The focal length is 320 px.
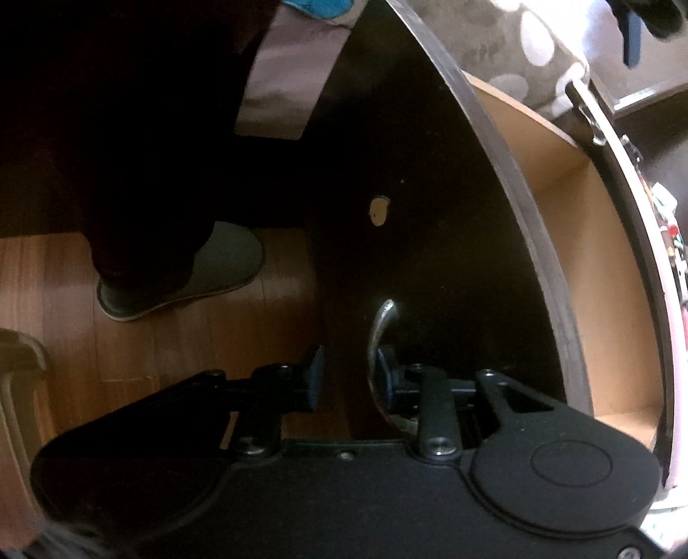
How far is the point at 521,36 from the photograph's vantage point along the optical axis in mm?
251

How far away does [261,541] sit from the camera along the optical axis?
3.3 cm

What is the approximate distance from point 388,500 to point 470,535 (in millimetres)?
15

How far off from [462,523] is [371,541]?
0.046 ft

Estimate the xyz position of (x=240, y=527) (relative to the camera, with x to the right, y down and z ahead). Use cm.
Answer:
(-1.6, 3.6, 3.5)

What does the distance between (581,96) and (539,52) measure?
0.102 metres

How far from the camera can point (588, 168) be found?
26.8 centimetres

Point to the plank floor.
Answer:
[150,344]

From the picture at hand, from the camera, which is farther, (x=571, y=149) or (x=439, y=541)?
(x=571, y=149)

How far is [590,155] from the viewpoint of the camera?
0.247m

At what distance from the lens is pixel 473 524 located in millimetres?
35

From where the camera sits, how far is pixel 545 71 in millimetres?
298

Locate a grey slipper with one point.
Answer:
(228,256)

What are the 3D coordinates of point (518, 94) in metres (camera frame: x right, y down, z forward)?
(0.229, -0.254, 0.331)

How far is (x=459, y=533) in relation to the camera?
3.4 centimetres

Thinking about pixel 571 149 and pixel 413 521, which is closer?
pixel 413 521

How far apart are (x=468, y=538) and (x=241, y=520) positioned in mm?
33

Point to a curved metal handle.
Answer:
(374, 340)

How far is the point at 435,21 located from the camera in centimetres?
22.7
